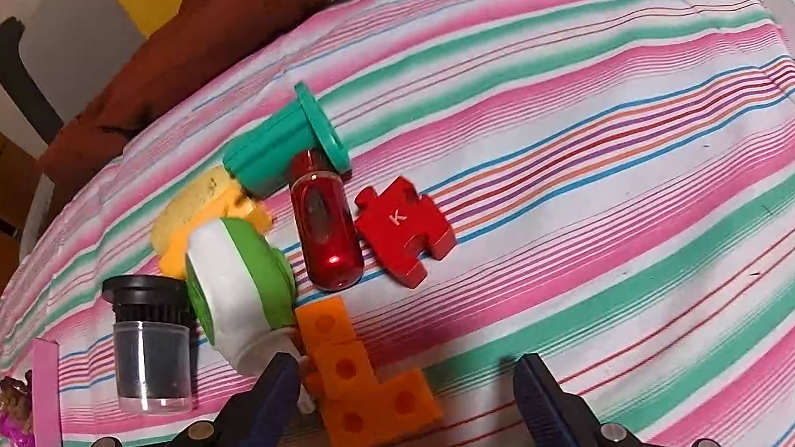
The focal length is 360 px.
With x increasing to the right across the image, is the x-coordinate of the glossy red capsule at (326,231) less than that of the black-capped grey canister?
no

If a gripper meant to grasp the rightmost of the black-capped grey canister or the glossy red capsule at (326,231) in the image slipped onto the other one, which did it end up grasping?
the black-capped grey canister

If you rotated this photo by 180 degrees, would the black-capped grey canister be the lower of the two, compared with the teal spool?
no

If you slide a card upward over the picture from the bottom, which of the glossy red capsule at (326,231) or the black-capped grey canister disappears later?
the glossy red capsule

